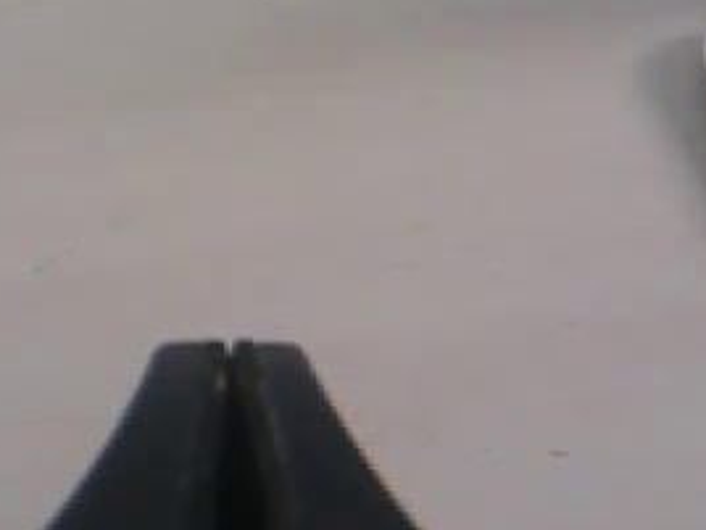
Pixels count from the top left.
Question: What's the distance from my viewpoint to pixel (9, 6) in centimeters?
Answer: It's roughly 46.5 centimetres from the lens.

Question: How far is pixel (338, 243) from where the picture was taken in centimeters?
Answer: Around 37.3 centimetres.

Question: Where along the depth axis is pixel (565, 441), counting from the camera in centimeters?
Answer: I'd estimate 32.5 centimetres.

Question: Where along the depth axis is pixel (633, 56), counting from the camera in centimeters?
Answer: That's 43.3 centimetres.

